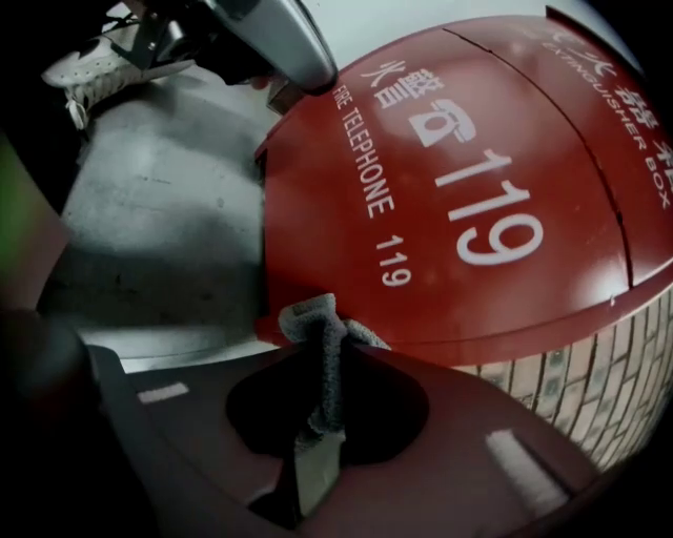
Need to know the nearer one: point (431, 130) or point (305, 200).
point (431, 130)
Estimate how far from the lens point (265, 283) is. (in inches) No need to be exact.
approximately 9 inches
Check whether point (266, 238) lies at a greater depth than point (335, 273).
yep
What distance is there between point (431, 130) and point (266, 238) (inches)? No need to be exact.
approximately 8 inches
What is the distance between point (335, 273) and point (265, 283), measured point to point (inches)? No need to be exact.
approximately 6 inches
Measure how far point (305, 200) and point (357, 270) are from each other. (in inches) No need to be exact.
approximately 4 inches
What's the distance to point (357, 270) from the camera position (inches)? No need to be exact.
approximately 4 inches
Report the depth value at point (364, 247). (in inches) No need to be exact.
approximately 4 inches
